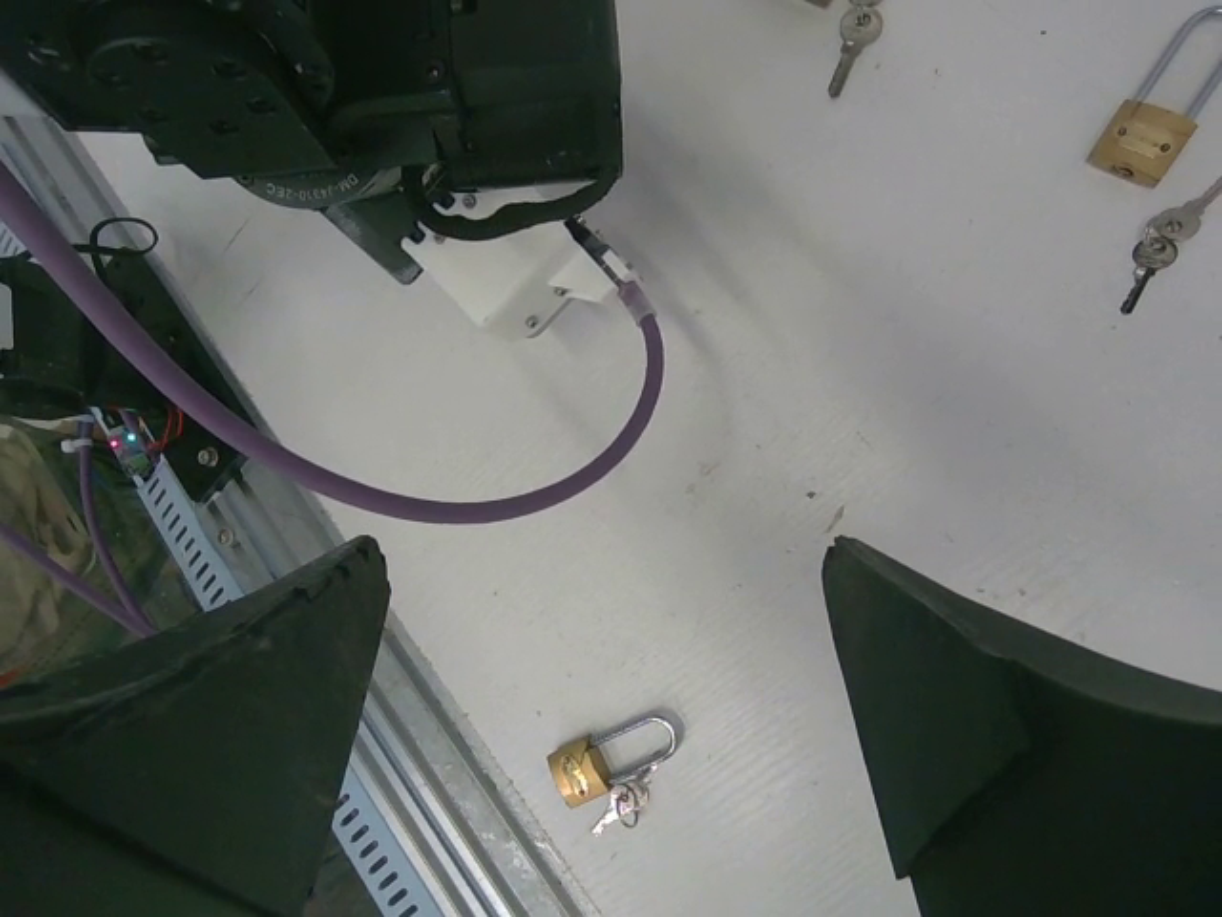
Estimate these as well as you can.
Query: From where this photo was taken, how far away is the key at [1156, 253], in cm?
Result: approximately 31.3 cm
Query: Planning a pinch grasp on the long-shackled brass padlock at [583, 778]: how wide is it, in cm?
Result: approximately 2.9 cm
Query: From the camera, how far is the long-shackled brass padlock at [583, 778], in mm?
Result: approximately 387 mm
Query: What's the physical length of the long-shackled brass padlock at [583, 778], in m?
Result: approximately 0.070 m
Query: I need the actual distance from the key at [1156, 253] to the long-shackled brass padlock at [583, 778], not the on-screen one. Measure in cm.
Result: approximately 36.2 cm
